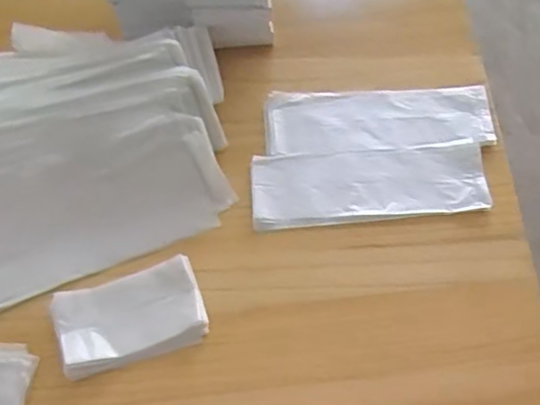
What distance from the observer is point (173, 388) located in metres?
0.524

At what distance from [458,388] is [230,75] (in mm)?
432

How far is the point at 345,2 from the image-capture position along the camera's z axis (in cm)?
77.6

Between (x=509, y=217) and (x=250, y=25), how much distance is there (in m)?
0.355

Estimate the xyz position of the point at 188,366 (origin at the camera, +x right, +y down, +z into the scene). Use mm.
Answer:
(-73, 151, 533)

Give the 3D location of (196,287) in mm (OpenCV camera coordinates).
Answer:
(-68, 82, 559)

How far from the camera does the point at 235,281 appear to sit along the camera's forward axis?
22.54 inches

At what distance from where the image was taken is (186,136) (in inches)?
23.68

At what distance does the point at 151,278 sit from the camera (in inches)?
22.36

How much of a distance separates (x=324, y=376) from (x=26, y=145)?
0.361m

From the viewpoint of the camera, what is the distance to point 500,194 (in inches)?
23.22

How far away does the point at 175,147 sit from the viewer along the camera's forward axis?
0.602 meters

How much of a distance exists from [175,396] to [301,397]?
113 millimetres

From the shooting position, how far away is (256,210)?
603 millimetres

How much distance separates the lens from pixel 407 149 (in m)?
0.628

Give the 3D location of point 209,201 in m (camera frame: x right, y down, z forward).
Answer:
(-0.059, 0.001, 0.606)
